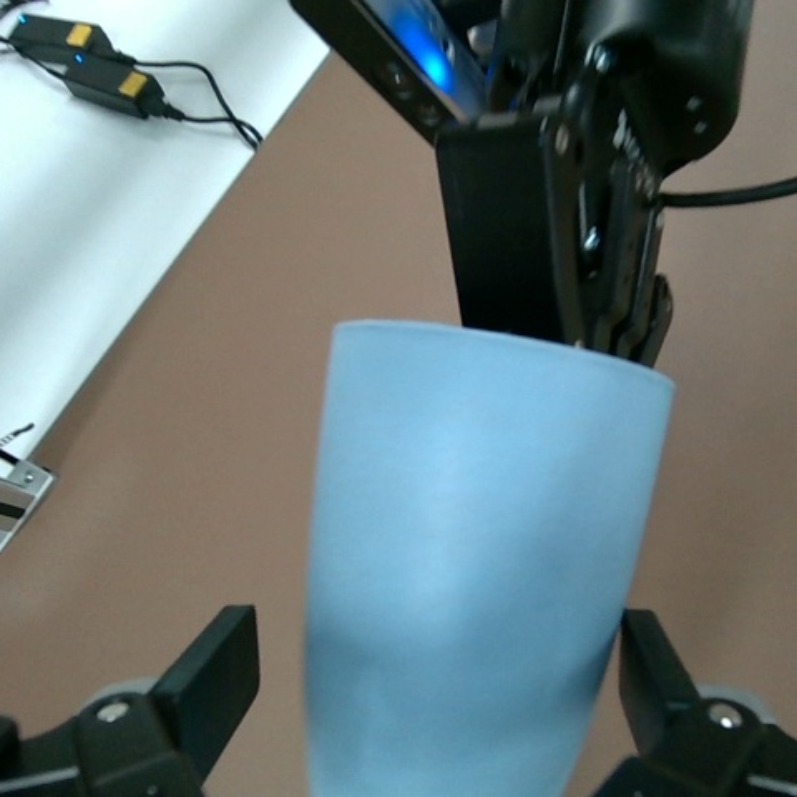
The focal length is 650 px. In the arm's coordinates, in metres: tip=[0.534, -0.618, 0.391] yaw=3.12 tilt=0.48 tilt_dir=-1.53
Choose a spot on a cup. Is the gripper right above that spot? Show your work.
Cup: pixel (472, 567)
Spot straight below the gripper: (436, 648)
Error right in the image ≈ 0.012 m
Error up in the image ≈ 0.013 m
Image right, in the arm's axes = (cos(yaw), sin(yaw)) = (cos(3.12), sin(3.12)) = (-1.000, 0.022)
Image up, in the arm's axes = (-sin(yaw), cos(yaw)) = (-0.022, -1.000)
Move = error right · image right + error up · image up = 0.012 · (-1.000, 0.022) + 0.013 · (-0.022, -1.000) = (-0.012, -0.013) m
Target = tip + move = (0.534, -0.618) + (-0.012, -0.013) = (0.522, -0.631) m
Length of the move = √((-0.012)² + (-0.013)²) = 0.018 m
Lined up (within 0.02 m)? 0.018 < 0.02, so yes
